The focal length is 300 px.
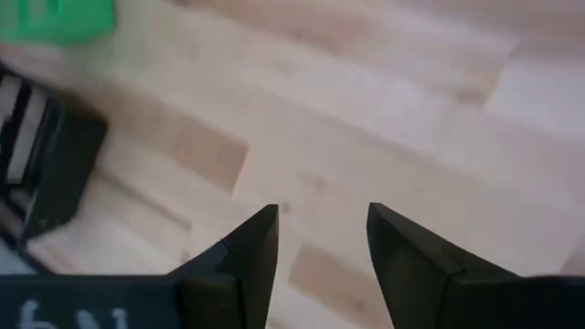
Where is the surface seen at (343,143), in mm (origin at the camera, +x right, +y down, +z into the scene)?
(36, -17, 222)

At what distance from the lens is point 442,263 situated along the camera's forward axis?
0.063 meters

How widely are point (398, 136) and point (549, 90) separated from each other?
0.089 meters

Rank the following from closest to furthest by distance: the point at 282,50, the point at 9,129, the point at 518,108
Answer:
the point at 518,108, the point at 282,50, the point at 9,129

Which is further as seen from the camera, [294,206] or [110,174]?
[110,174]

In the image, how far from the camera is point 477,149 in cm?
19.0

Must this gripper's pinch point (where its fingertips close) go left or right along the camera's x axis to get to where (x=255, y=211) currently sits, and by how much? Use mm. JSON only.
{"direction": "left", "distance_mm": 43}

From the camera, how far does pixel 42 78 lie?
353 mm

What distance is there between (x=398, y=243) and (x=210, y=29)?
252mm

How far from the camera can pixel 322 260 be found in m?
0.232

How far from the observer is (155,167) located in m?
0.291

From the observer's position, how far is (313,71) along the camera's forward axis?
229 millimetres

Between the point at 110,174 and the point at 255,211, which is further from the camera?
the point at 110,174

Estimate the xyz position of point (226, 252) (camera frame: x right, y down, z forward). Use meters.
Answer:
(-0.016, 0.020, 0.069)

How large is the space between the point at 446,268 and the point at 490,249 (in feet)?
0.538

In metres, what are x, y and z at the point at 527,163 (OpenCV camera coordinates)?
(0.143, -0.002, 0.181)

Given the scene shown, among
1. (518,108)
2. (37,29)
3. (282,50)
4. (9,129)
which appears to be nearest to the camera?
(518,108)

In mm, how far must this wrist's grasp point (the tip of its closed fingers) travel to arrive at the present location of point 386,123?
125

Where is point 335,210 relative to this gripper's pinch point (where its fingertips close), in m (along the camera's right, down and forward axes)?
(0.020, 0.015, 0.117)

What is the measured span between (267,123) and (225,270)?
0.192m

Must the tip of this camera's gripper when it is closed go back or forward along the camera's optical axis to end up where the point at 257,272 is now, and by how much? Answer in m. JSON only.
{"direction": "back", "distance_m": 0.035}

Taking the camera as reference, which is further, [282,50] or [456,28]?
[282,50]

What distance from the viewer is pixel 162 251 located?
0.292 metres

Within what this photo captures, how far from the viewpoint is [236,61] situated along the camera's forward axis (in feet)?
0.830

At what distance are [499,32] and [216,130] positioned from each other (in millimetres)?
219

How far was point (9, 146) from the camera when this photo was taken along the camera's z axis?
318 millimetres
